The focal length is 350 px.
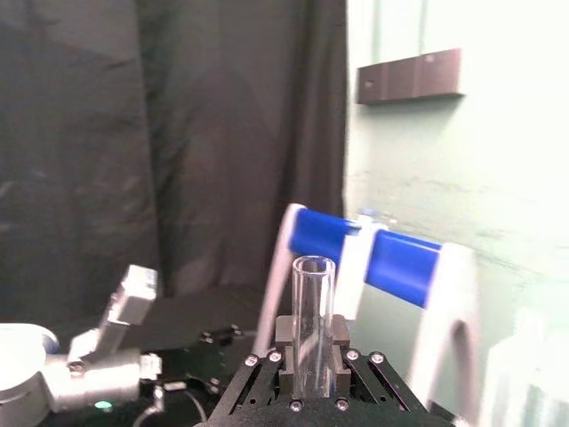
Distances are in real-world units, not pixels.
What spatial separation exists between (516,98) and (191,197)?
2.292ft

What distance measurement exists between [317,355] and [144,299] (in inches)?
9.20

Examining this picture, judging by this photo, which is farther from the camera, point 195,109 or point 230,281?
point 230,281

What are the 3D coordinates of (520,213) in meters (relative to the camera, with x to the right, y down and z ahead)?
(0.449, -0.002, 0.659)

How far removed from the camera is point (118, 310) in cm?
32.1

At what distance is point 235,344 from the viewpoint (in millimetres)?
465

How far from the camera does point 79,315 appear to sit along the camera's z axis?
2.445 ft

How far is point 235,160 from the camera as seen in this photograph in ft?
2.84

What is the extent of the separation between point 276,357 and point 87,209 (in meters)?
0.69

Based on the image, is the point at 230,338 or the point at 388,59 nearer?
the point at 230,338

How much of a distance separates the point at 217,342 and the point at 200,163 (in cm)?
47.6

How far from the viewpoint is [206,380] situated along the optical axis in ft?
1.31

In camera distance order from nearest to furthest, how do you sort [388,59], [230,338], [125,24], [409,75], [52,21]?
[230,338] < [52,21] < [125,24] < [409,75] < [388,59]

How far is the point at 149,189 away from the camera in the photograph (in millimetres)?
761

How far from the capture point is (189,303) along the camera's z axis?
815mm

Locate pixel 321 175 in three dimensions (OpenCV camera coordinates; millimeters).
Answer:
(102, -105, 960)

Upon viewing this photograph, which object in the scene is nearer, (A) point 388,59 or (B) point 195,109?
(B) point 195,109

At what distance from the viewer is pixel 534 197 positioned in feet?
2.09

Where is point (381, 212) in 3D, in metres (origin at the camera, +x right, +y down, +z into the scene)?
(0.259, -0.005, 0.926)

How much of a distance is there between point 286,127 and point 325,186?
7.56 inches

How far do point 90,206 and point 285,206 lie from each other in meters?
0.48

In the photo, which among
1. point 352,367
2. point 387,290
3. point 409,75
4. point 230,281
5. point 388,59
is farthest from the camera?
point 230,281

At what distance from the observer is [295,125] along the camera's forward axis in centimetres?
92.7
